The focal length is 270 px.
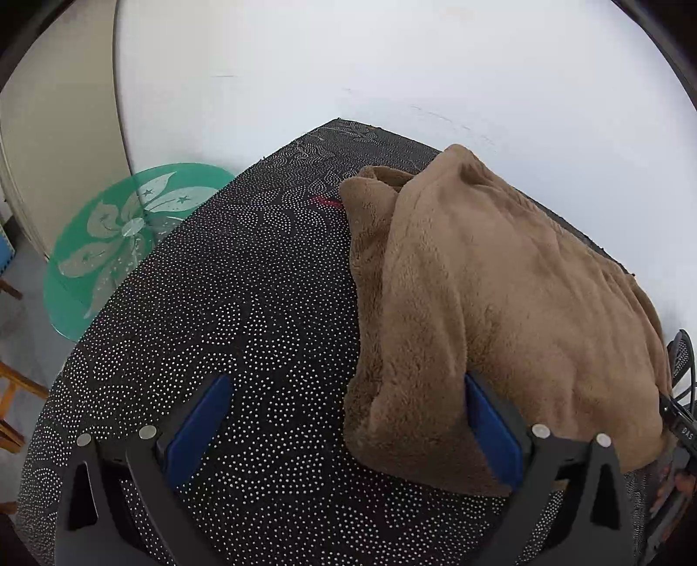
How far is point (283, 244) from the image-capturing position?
187 mm

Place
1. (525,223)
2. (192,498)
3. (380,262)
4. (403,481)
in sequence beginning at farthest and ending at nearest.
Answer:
(525,223) > (380,262) > (403,481) > (192,498)

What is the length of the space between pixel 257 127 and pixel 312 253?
48.3cm

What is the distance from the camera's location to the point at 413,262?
0.125m

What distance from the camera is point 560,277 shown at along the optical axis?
16.3cm

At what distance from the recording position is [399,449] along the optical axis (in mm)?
92

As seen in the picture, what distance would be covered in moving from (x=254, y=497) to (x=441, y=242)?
0.157 m

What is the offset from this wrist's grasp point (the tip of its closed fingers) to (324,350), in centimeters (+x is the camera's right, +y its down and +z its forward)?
(-1.0, -0.6, 1.2)

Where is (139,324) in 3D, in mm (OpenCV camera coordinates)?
(-120, 16, 124)

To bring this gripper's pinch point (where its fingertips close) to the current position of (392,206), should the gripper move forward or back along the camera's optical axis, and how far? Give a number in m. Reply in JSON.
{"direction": "forward", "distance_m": 0.043}

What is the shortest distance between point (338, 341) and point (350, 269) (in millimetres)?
57

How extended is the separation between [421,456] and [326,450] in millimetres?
44

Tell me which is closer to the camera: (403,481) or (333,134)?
(403,481)

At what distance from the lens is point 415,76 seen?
1.092ft

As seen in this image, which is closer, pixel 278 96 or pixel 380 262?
pixel 380 262

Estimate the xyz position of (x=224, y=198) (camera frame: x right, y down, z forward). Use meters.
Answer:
(-0.104, -0.086, 0.207)

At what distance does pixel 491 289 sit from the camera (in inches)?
5.15

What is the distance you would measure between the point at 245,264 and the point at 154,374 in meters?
0.091

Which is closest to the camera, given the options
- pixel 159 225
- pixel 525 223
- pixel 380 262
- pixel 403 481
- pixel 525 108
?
pixel 403 481

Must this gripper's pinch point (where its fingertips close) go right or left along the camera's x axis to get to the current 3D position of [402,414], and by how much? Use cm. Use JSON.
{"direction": "right", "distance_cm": 2.3}

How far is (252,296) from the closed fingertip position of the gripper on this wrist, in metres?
0.070

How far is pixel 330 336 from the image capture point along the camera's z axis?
149 mm

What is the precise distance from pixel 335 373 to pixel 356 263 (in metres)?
0.071

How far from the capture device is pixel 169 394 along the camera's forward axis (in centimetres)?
10.8

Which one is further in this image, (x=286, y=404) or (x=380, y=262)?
(x=380, y=262)

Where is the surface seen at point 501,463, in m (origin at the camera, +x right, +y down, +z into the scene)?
(0.051, 0.054, 0.063)

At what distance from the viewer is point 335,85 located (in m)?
0.383
